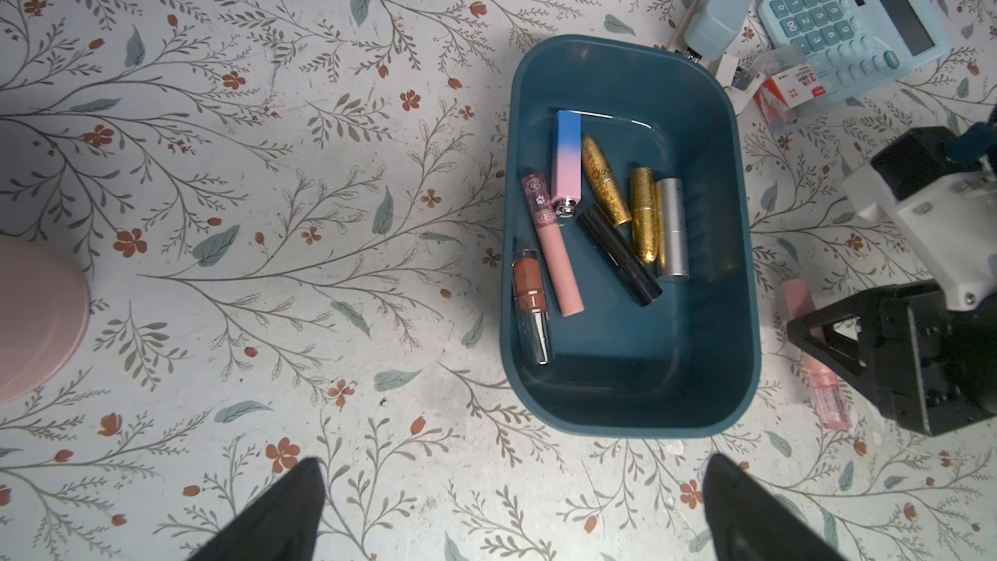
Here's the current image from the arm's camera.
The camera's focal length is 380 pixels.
(1) The pink lipstick located at (797, 299), relative to the gripper: left side or right side?
Solution: right
(2) Exercise: find the lateral displacement from the fingertips to the teal storage box located at (626, 372).
Solution: 8.7 cm right
(3) Determine the axial distance between the fingertips and the teal storage box located at (626, 372).
Solution: 15.6 cm
